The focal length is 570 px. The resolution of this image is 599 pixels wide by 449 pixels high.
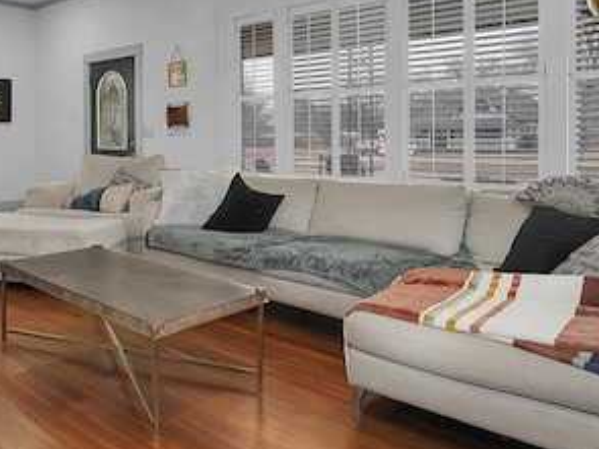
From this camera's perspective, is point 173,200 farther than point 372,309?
Yes

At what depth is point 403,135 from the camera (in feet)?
14.5

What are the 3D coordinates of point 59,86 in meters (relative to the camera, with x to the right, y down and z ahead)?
(-3.25, -1.86, 7.18)

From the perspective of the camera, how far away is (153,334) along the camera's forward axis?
218cm

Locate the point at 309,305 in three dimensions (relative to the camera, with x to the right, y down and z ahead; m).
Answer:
(0.03, 0.45, 3.40)

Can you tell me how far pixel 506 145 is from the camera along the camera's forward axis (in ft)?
13.3

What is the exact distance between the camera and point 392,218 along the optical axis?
3.75 metres

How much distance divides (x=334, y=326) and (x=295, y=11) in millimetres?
2769

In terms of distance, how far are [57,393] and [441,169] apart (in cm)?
297

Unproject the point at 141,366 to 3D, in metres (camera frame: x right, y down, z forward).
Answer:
(-0.79, 0.69, 2.84)

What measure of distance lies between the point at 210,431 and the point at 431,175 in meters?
2.68

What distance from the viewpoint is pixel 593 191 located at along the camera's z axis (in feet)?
10.2

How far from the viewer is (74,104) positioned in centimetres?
701

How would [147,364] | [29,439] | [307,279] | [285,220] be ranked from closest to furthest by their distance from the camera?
1. [29,439]
2. [147,364]
3. [307,279]
4. [285,220]

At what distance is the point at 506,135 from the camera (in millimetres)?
4042

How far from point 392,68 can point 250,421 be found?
293 cm

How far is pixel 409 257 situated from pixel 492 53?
1641mm

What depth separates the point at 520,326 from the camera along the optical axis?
83.6 inches

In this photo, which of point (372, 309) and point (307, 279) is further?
point (307, 279)

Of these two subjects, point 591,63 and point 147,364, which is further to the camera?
point 591,63

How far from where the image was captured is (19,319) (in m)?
3.42

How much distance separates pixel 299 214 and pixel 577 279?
2.01 metres

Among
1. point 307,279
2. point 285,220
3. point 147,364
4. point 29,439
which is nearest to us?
point 29,439
